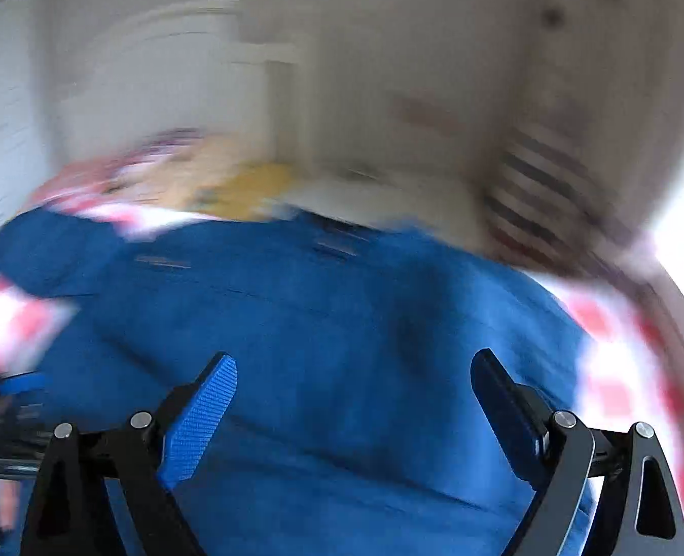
Comparing the surface at (189, 47) and the jacket located at (353, 343), the more distant object is the surface at (189, 47).
Measured point to point, the jacket located at (353, 343) and the surface at (409, 84) are 89.1 centimetres apart.
Comparing the surface at (409, 84) and the surface at (314, 144), the more distant object is the surface at (314, 144).
